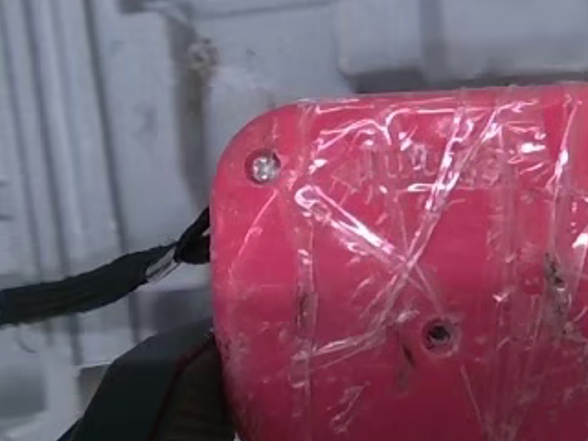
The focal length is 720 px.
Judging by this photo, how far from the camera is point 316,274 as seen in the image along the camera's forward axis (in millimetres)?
87

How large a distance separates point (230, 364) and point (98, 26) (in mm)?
83

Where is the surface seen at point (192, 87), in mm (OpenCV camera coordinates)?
(-19, -25, 145)

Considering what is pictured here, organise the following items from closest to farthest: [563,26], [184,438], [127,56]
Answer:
1. [184,438]
2. [563,26]
3. [127,56]

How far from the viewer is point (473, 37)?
0.422ft

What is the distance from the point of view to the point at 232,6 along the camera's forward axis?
14.7 cm

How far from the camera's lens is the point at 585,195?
3.25 inches

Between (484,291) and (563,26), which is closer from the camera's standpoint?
(484,291)

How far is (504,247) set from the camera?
0.274 ft

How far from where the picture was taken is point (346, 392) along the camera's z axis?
0.279 ft

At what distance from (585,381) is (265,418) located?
0.039 m

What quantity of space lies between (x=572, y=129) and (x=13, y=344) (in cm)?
12.2

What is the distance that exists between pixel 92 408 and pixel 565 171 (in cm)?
5.9

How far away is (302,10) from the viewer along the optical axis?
0.144m

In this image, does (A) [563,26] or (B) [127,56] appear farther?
(B) [127,56]

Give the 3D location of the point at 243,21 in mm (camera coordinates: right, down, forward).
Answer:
(-9, -39, 147)

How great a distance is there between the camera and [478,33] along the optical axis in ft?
0.421

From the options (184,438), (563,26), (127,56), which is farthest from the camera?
(127,56)

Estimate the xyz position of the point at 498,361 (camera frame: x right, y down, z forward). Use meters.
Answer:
(0.024, 0.017, 0.083)

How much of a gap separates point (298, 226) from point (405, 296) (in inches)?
0.61

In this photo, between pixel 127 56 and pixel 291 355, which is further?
pixel 127 56

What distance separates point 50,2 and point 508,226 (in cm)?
10.2

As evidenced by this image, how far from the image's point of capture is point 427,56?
0.134m
